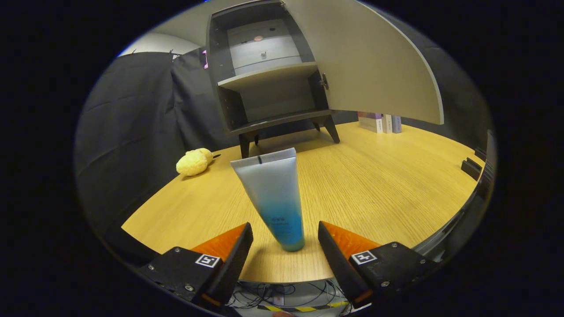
**Question:** what is distance between the wooden table at [374, 184] and the yellow plush toy at [194, 162]
Measure in cm. Answer in JSON.
**Answer:** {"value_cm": 52.9}

**Question:** Depth reading at the small grey cabinet at [269, 79] in cm? Answer in JSON.
**Answer:** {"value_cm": 43.6}

**Question:** How far is point [367, 206] located from the silver-to-blue squeeze tube at [275, 198] in cm? Answer in JSON.
**Answer:** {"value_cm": 15.3}

**Question:** Judge whether the wooden table at [374, 184] lies more than 10 cm away from the camera. Answer in JSON.
**Answer:** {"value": true}

**Question:** Does the silver-to-blue squeeze tube at [275, 198] lie beyond 4.5 cm of the camera? Answer in JSON.
**Answer:** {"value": true}

